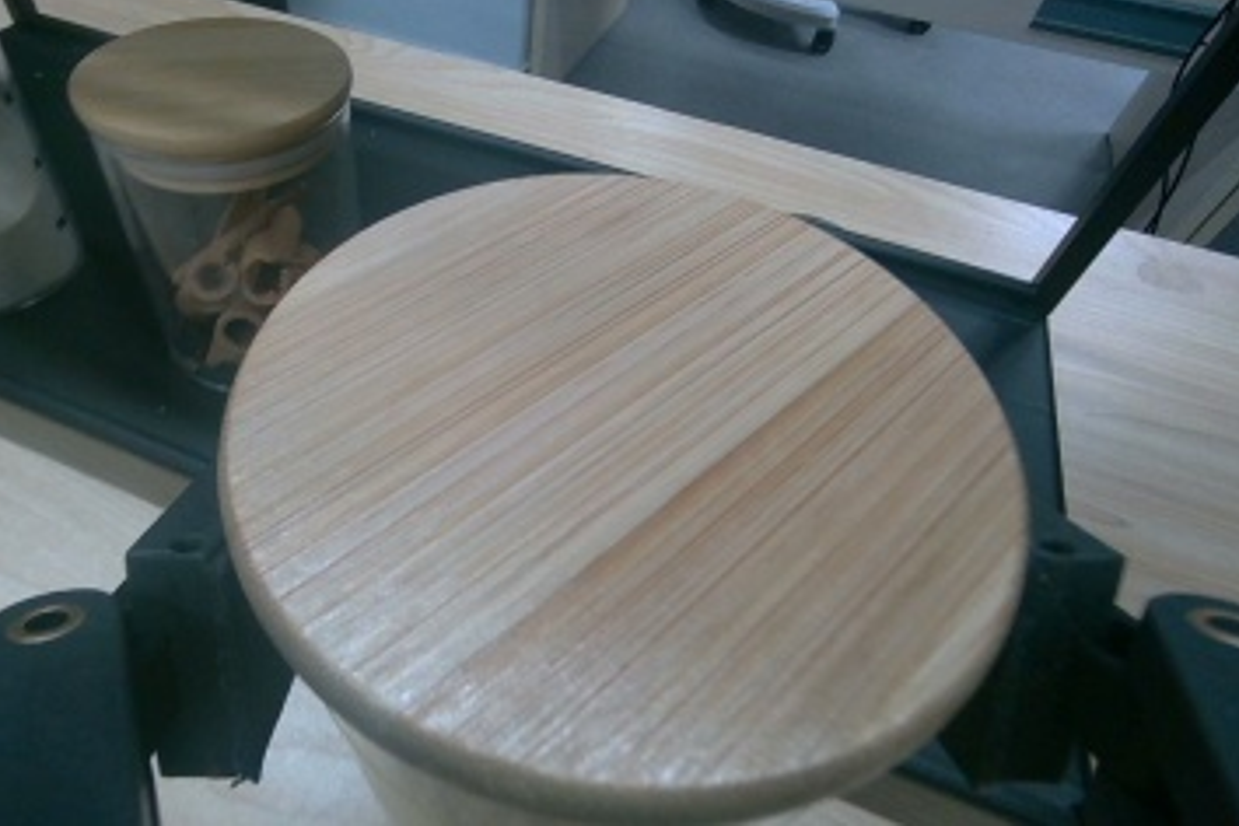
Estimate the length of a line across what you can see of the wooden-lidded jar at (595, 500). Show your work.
Physical span ~ 7.4 cm
Opposite edges: (222, 500), (1023, 500)
Span in the image = 1023 - 222 = 801 px
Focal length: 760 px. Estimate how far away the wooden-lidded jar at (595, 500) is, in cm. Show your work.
Distance = focal length * physical span / span in the image = 760 * 7.4 / 801 = 7.0 cm
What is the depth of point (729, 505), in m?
0.069
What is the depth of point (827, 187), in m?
0.333
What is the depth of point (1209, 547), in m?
0.221
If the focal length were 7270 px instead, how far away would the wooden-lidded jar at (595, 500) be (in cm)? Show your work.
Distance = focal length * physical span / span in the image = 7270 * 7.4 / 801 = 67.2 cm
